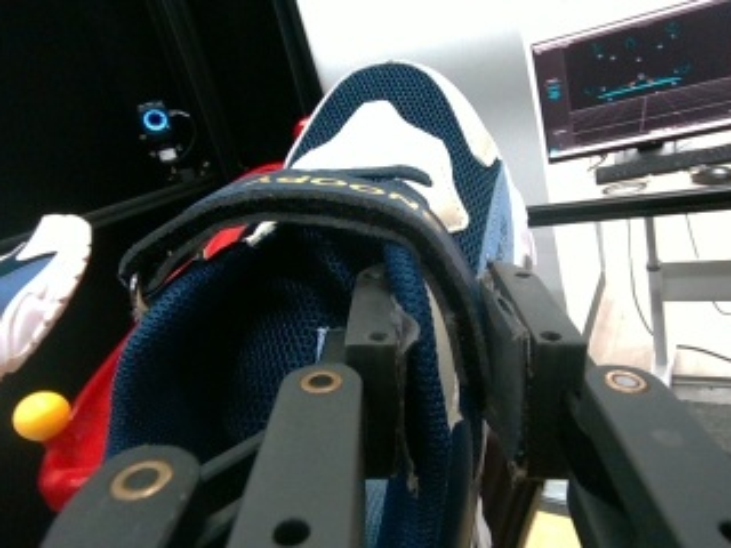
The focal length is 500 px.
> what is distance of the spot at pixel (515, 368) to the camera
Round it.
Roughly 8 cm.
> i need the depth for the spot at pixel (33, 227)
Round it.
Roughly 116 cm.
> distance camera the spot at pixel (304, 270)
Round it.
Roughly 12 cm.
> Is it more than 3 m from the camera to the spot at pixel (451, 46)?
No.
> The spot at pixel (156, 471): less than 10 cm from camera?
Yes.
